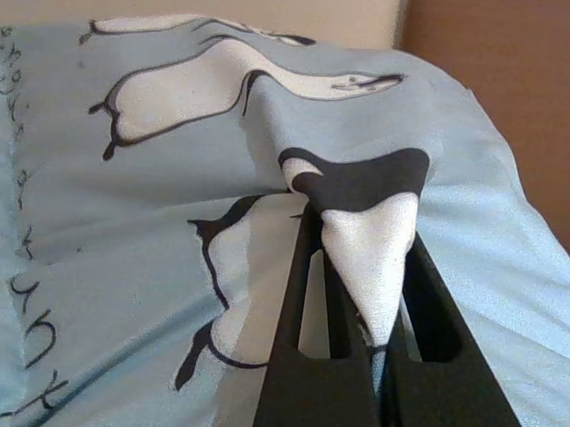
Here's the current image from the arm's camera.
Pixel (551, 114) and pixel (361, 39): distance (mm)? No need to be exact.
275 millimeters.
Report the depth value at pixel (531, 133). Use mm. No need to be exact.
682 millimeters.
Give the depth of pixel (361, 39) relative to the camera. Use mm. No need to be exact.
645 millimeters.
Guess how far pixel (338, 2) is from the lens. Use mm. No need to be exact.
616 millimeters.
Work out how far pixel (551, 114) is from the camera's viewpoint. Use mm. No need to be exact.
666 millimeters.
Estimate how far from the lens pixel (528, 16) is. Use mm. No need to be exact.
598 millimeters.
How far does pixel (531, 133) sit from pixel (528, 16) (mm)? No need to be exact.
159 millimeters.
